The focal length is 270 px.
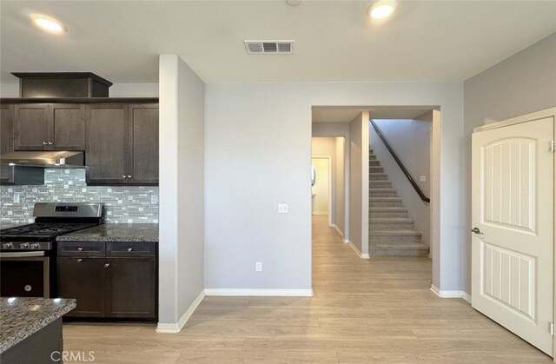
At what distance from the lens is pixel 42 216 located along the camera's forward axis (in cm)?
324

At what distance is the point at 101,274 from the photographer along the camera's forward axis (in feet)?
8.61

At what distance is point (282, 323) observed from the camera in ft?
8.92

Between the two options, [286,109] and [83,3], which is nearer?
[83,3]

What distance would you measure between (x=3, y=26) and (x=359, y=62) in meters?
3.03

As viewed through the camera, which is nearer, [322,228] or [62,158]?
[62,158]

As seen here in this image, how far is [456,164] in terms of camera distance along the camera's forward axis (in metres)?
3.33

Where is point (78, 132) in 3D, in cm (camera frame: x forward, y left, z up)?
(295, 215, 53)

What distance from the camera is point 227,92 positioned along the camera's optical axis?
3365 millimetres

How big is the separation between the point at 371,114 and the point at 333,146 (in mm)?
3049

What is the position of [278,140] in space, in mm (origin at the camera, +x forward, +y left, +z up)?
(3363, -5, 513)

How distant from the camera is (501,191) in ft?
8.68

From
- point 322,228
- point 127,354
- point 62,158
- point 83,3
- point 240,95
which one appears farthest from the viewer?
point 322,228

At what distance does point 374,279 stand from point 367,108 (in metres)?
2.43

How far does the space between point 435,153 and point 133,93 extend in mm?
3925

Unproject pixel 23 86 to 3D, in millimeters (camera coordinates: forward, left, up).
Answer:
(3068, 2850, 1072)

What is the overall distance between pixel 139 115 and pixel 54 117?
0.93 m

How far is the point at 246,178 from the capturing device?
3381 millimetres

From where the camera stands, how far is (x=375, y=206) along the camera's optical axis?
621cm

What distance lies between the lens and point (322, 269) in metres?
4.41

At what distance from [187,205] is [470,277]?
3.35 meters

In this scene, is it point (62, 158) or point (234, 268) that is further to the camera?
point (234, 268)

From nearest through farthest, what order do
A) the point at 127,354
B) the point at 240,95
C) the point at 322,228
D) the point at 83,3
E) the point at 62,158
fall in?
1. the point at 83,3
2. the point at 127,354
3. the point at 62,158
4. the point at 240,95
5. the point at 322,228
